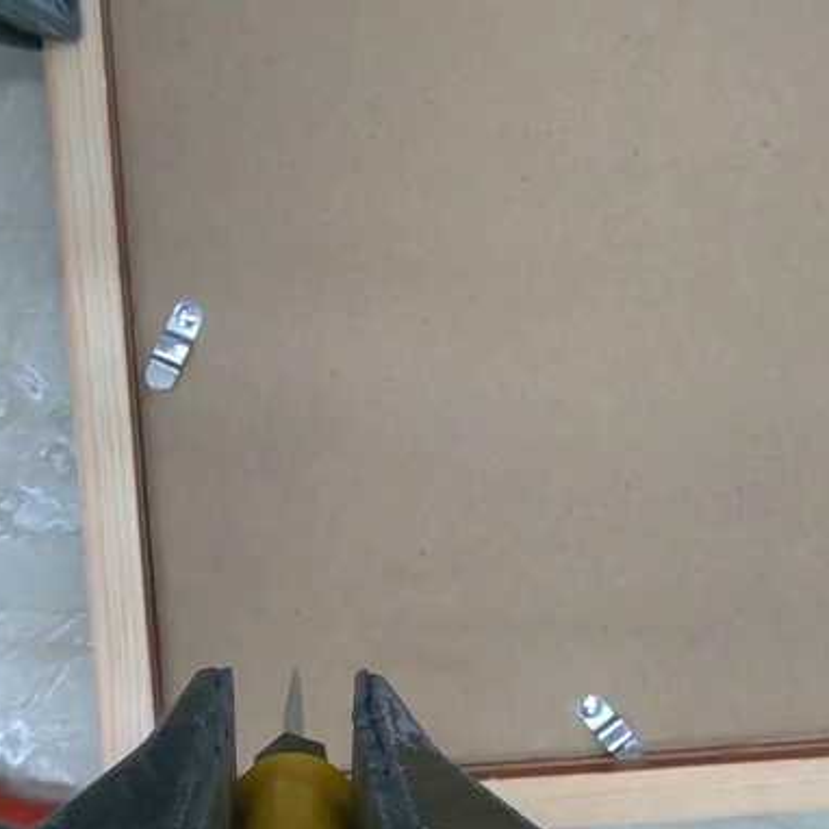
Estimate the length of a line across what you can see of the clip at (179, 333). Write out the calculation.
True size: about 2.4 cm
Edges: (154, 388), (194, 301)
Size in the image = sqrt((194 - 154)^2 + (388 - 301)^2) = 96 px
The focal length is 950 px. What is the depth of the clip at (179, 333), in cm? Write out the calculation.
Distance = focal length * true size / size in the image = 950 * 2.4 / 96 = 23.8 cm
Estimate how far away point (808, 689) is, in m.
0.245
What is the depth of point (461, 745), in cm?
24.5
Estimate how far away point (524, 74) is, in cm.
22.9
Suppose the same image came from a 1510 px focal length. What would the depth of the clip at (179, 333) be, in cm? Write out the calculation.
Distance = focal length * true size / size in the image = 1510 * 2.4 / 96 = 37.8 cm
